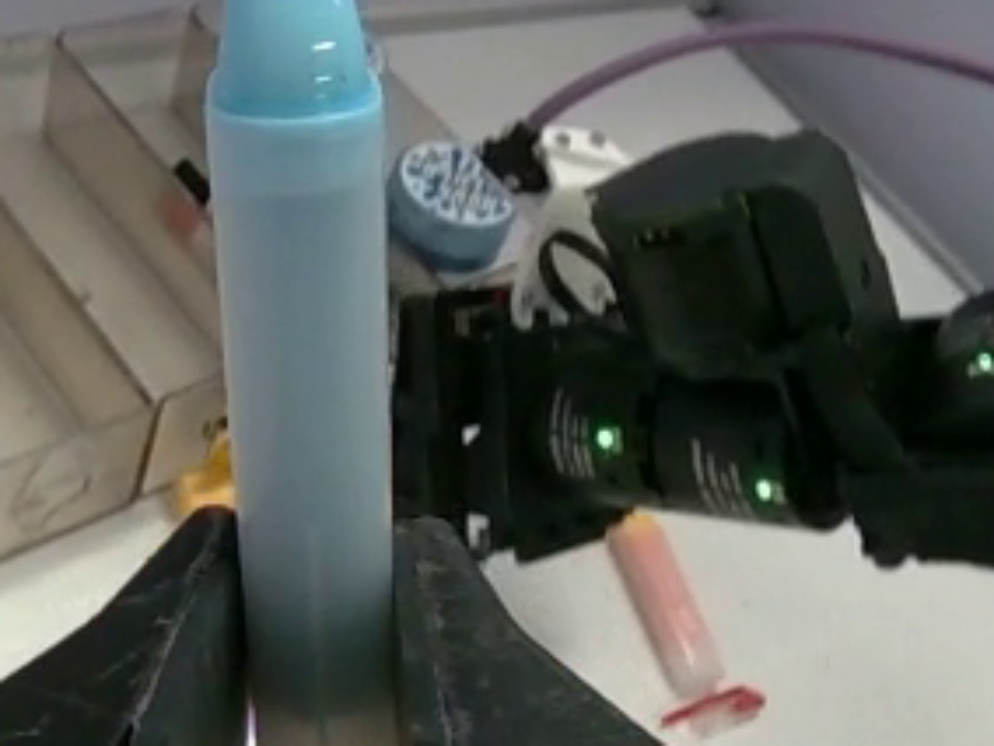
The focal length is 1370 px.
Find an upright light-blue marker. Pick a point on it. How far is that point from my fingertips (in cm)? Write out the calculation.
Where the fingertips would meet: pixel (323, 545), depth ≈ 14.9 cm
Upright light-blue marker: pixel (295, 236), depth ≈ 10.9 cm
Ahead = object depth - fingertip depth = 10.9 - 14.9 = -4.0 cm
Right of the fingertips ≈ -0.1 cm
Down from the fingertips ≈ -2.9 cm
Distance = sqrt(ahead^2 + right^2 + down^2) = sqrt((-4.0)^2 + (-0.1)^2 + (-2.9)^2) = 4.9 cm
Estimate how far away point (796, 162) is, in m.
0.37
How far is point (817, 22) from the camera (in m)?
0.96
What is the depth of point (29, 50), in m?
0.65
